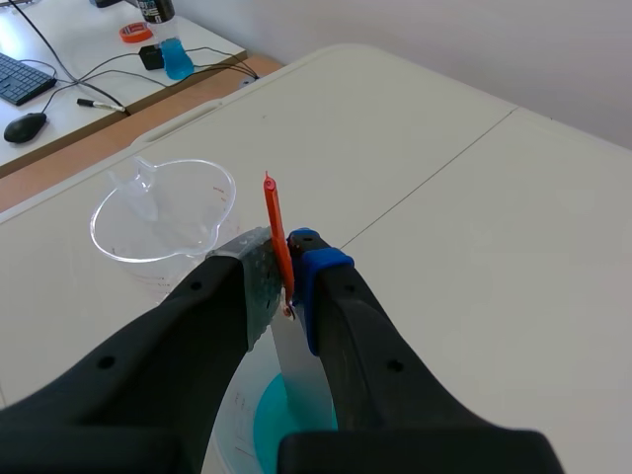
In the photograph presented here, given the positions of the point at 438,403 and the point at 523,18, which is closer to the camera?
the point at 438,403

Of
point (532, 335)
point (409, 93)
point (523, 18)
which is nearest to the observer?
point (532, 335)

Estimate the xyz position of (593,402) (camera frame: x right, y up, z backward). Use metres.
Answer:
(0.169, -0.104, -0.236)

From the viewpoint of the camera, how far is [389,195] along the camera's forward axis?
359 mm

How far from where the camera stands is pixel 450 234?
0.33 meters

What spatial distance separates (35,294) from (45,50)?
1.10m

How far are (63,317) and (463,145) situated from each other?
15.50 inches

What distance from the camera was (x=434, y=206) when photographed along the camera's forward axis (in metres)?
0.35

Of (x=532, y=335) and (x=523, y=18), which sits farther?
(x=523, y=18)

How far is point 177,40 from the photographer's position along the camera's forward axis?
35.84 inches

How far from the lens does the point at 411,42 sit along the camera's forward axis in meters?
0.65

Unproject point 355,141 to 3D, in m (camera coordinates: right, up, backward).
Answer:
(0.036, 0.099, -0.412)

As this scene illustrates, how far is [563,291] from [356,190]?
0.19m

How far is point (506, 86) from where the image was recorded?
569 millimetres

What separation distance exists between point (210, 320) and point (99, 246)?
18.2 cm

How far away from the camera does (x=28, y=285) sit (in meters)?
0.33

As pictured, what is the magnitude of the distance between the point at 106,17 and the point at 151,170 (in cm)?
126.8

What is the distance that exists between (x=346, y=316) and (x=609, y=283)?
0.29 meters

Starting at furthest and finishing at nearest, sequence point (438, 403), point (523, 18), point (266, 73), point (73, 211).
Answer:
point (266, 73) → point (523, 18) → point (73, 211) → point (438, 403)

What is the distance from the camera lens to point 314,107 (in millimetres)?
458

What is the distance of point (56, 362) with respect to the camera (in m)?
0.28

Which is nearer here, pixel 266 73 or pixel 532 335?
pixel 532 335

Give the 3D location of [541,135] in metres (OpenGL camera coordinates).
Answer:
(0.226, 0.101, -0.392)
